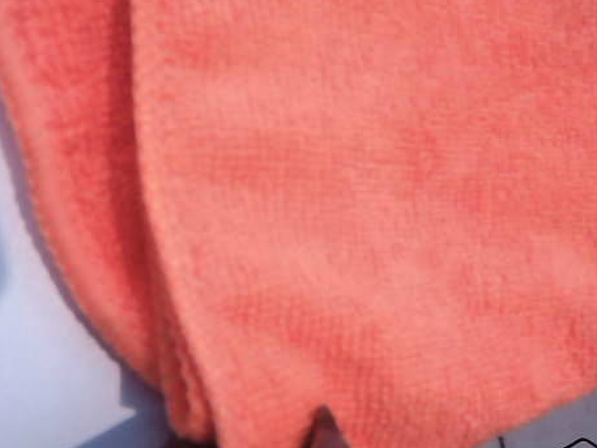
Q: Find the rag. Give the pixel, then the depth in centimetres.
A: <416, 166>, 12.6 centimetres
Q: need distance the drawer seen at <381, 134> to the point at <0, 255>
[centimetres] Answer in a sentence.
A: I'd need a view that shows the drawer, and this one doesn't.
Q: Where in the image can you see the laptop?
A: No laptop in view, so I can't say.
